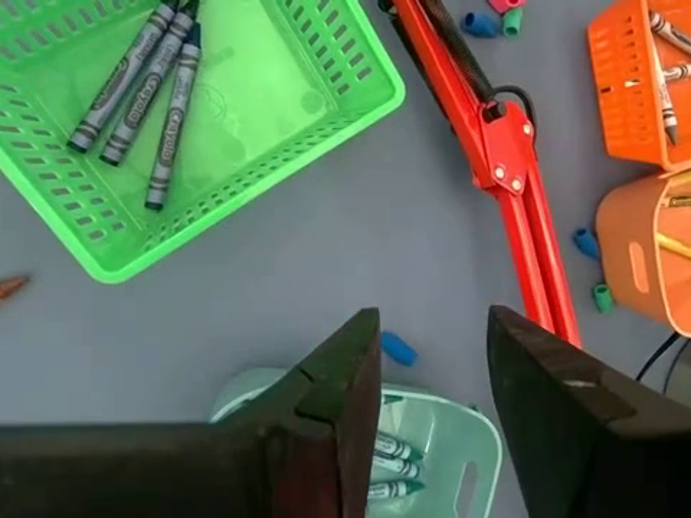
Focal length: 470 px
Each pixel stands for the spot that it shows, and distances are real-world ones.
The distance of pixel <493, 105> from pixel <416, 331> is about 13.9 centimeters.
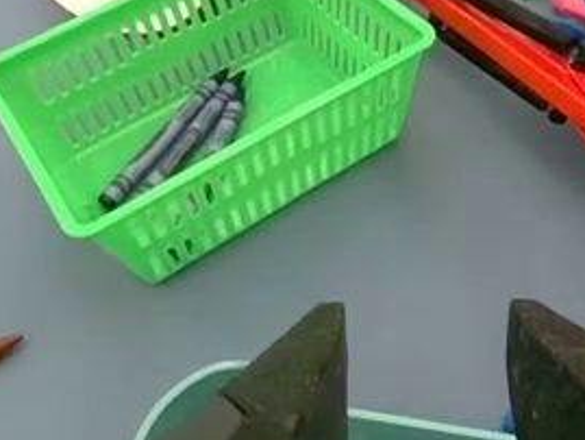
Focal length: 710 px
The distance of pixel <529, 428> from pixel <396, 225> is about 19.4 centimeters.
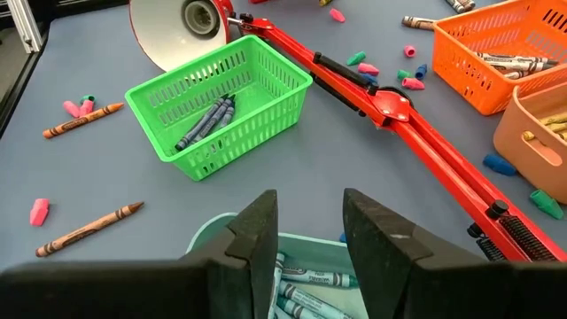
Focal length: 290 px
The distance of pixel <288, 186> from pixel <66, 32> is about 49.8 centimeters.
